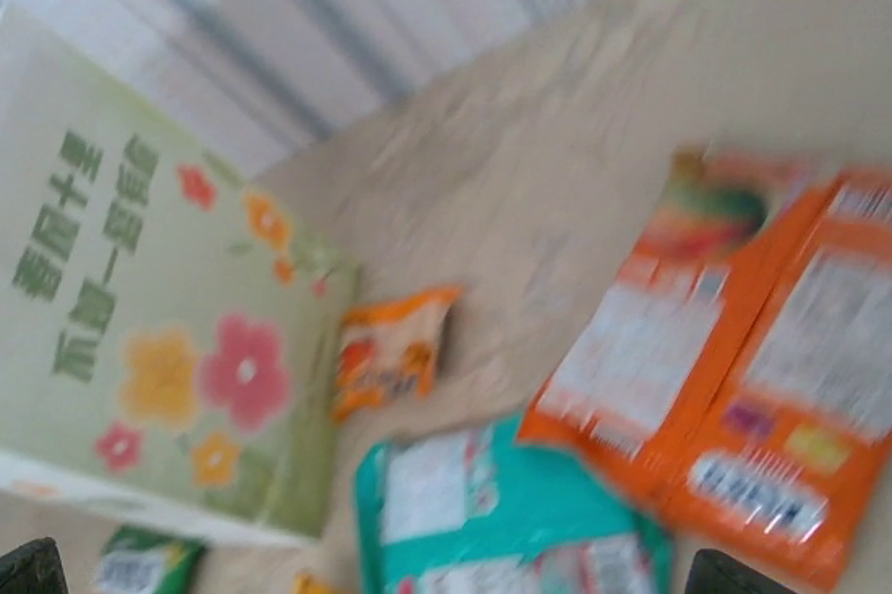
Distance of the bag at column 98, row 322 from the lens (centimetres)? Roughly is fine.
29
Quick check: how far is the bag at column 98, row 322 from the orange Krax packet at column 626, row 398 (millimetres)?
240
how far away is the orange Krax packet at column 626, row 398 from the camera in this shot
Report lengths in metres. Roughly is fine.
0.28
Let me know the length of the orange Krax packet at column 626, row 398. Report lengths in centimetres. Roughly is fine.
16
